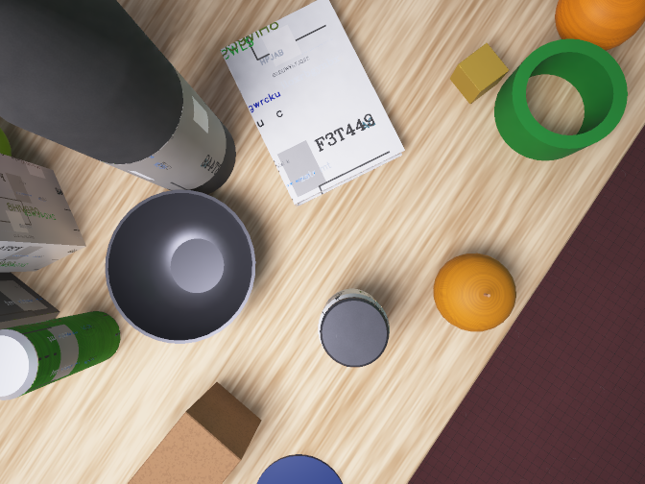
**Question:** Of the two, the jar at [353, 328] and the spot at [279, 444], which one is farther back?
1. the jar at [353, 328] 2. the spot at [279, 444]
**Answer:** 2. the spot at [279, 444]

**Question:** The spot at [486, 75] is how far from the camera?
1. 108 mm 2. 834 mm 3. 213 mm 4. 422 mm
**Answer:** 4. 422 mm

**Question:** Which is farther from the spot the photo was taken from, the can at [42, 352] or the spot at [568, 362]?
1. the can at [42, 352] 2. the spot at [568, 362]
**Answer:** 2. the spot at [568, 362]

**Question:** In the actual world, the jar at [353, 328] is how far from the can at [42, 352]?
1. 143 mm 2. 241 mm
**Answer:** 2. 241 mm

**Question:** How far does the camera sit from the spot at [486, 263]?
1. 657 mm 2. 392 mm 3. 1102 mm
**Answer:** 2. 392 mm

**Question:** Relative to the camera, is the spot at [17, 327] farther off than the spot at [546, 209]?
1. No 2. Yes
**Answer:** 1. No

**Question:** What's the range from the camera to the spot at [321, 118]?
1. 303 mm 2. 440 mm
**Answer:** 2. 440 mm

